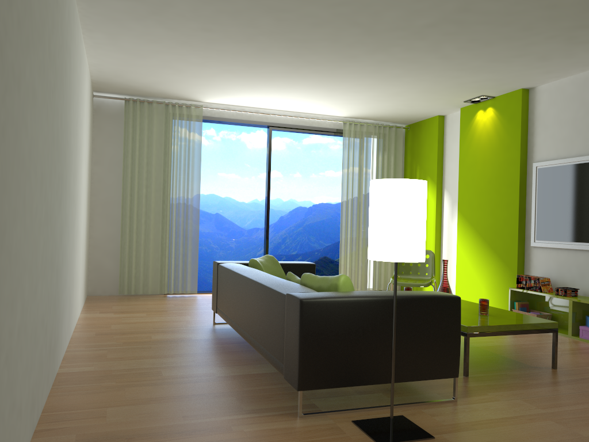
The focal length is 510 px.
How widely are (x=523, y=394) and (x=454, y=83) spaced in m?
3.66

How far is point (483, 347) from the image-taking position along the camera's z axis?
14.4 feet

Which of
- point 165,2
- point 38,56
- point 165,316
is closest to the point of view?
point 38,56

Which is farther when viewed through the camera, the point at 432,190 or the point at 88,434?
the point at 432,190

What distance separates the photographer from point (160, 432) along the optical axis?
2.44 meters

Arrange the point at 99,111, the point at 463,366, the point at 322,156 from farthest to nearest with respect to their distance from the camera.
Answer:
1. the point at 322,156
2. the point at 99,111
3. the point at 463,366

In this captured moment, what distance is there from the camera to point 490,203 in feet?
20.5

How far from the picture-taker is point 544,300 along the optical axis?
5501 mm

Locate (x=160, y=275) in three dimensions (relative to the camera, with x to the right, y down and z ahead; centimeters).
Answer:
(-180, 73, 683)

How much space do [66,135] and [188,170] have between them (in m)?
3.49

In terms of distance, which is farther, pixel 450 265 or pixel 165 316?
pixel 450 265

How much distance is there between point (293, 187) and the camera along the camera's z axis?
13.8 m

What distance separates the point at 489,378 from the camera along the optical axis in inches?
137

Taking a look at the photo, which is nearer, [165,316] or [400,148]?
[165,316]

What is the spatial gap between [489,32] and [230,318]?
10.5 ft

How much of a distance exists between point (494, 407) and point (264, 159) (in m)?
11.3

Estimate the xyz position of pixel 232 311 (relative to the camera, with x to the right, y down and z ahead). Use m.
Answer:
(-0.51, 0.74, 4.19)

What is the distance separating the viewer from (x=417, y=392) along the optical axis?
123 inches

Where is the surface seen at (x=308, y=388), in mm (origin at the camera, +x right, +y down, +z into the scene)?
(74, 876, 2673)

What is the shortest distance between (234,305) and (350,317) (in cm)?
159

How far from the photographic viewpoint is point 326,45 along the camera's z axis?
460 cm

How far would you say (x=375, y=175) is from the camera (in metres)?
7.84

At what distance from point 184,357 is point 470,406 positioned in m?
2.02
